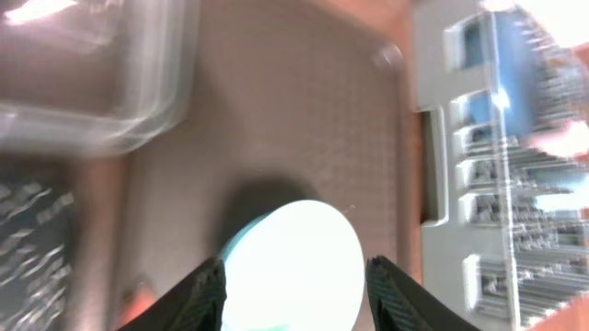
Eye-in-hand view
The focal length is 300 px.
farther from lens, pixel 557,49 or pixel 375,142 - pixel 557,49
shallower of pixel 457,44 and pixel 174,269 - pixel 174,269
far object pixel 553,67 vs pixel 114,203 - pixel 553,67
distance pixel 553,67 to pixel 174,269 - 0.62 m
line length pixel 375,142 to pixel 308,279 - 0.18 m
